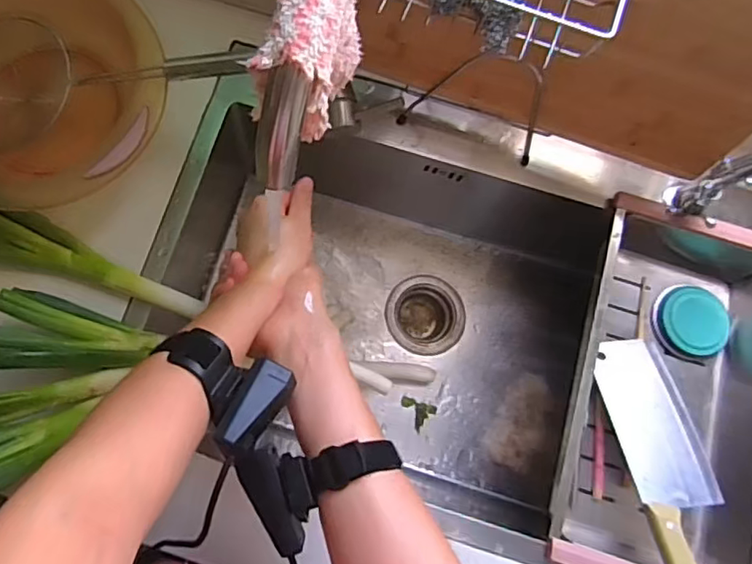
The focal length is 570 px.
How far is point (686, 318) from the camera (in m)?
0.637
